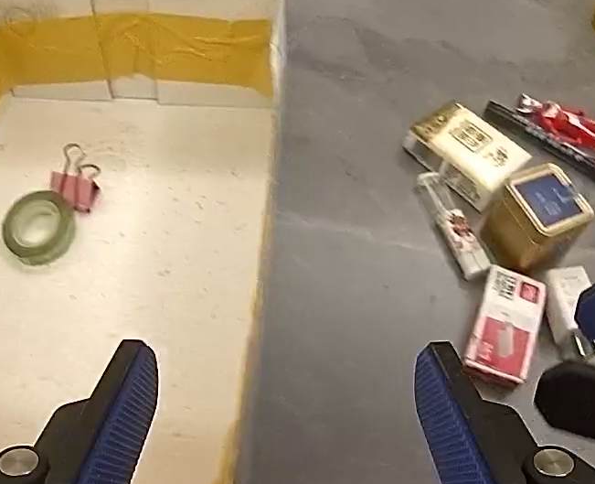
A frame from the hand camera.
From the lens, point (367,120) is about 41 centimeters away.
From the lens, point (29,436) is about 26 centimeters away.
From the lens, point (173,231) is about 34 centimeters away.
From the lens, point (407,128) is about 41 centimeters away.
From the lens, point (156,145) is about 38 centimeters away.
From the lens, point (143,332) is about 30 centimeters away.
